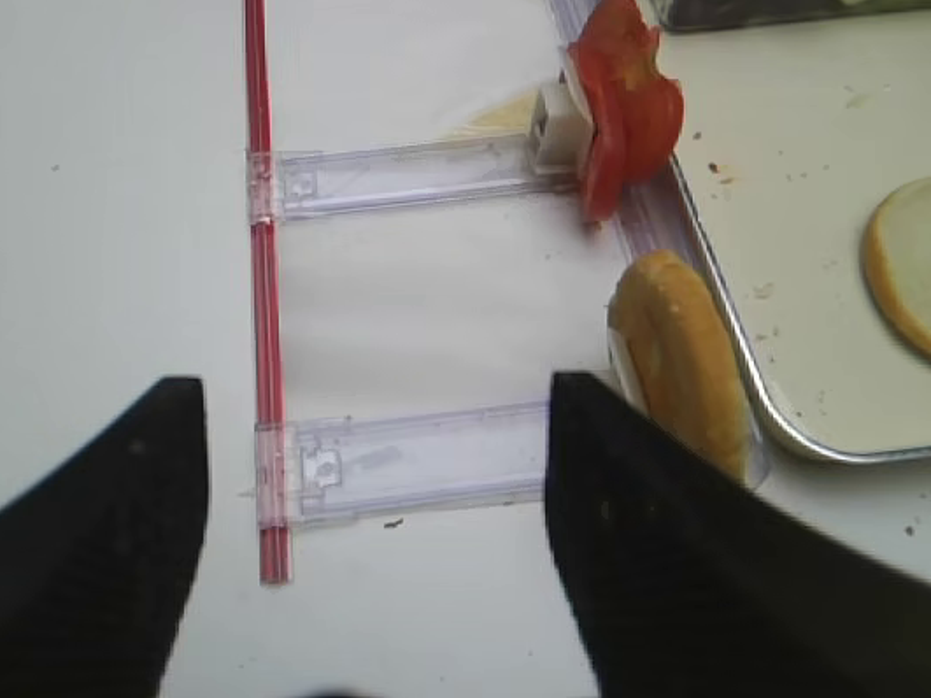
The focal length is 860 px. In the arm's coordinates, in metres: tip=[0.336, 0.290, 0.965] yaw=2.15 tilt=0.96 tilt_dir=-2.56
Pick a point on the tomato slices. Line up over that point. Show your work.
Tomato slices: at (626, 121)
Spot straight below the gripper: (371, 647)
Gap right in the picture ≈ 0.093 m
Gap up in the picture ≈ 0.162 m
Picture right, in the arm's axes = (cos(yaw), sin(yaw)) = (cos(2.15), sin(2.15)) = (-0.547, 0.837)
Picture up, in the arm's axes = (-sin(yaw), cos(yaw)) = (-0.837, -0.547)
Move = gap right · picture right + gap up · picture up = 0.093 · (-0.547, 0.837) + 0.162 · (-0.837, -0.547) = (-0.186, -0.011) m
Target = tip + move = (0.336, 0.290) + (-0.186, -0.011) = (0.150, 0.279) m
Length of the move = √((-0.186)² + (-0.011)²) = 0.186 m
Lined up before the move (within 0.02 m)? 0.186 ≥ 0.02, so no
